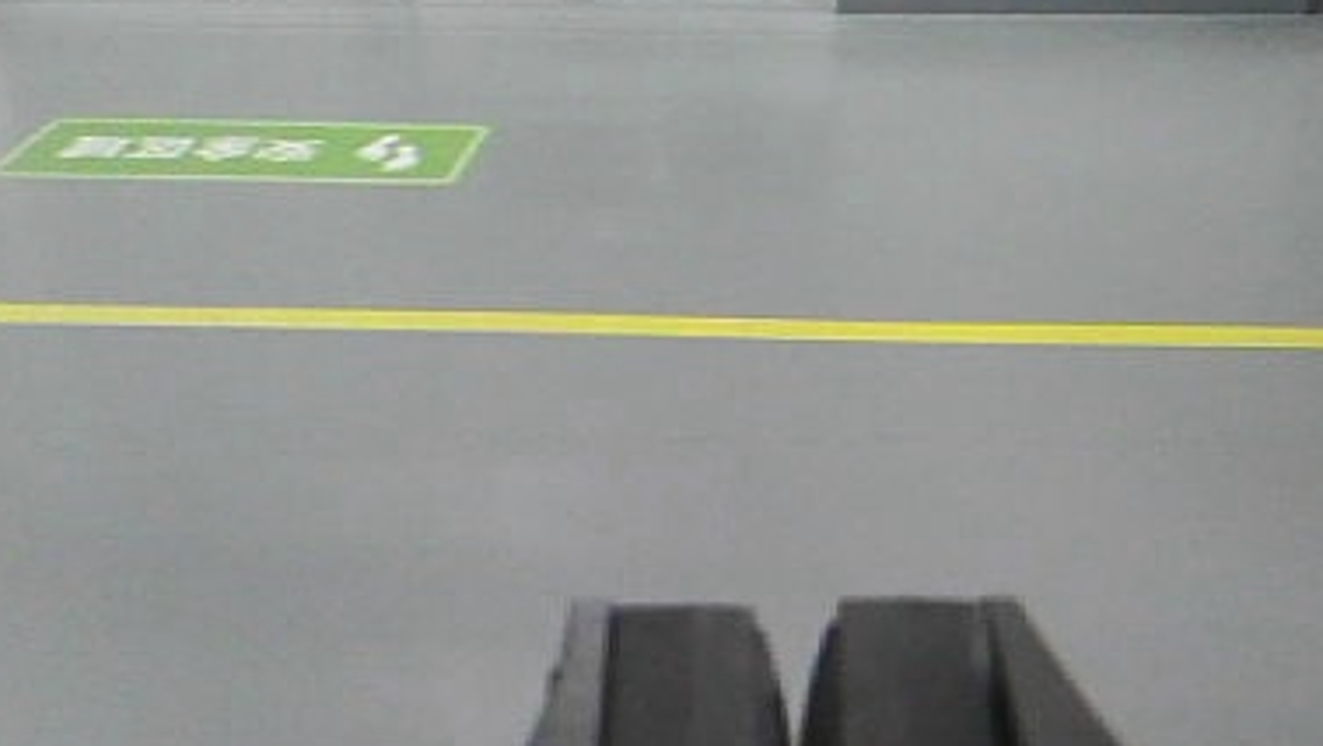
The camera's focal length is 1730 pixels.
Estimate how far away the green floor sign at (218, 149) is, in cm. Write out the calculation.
True span ≈ 73.1 cm
Edges: (23, 146), (474, 155)
Span in pixels = √((474 - 23)² + (155 - 146)²) = 451 px
Distance from the camera = focal length × true span / span in pixels = 1730 × 73.1 / 451 = 280.4 cm
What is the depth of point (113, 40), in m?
3.286
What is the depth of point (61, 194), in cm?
259.2
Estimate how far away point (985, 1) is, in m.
3.404
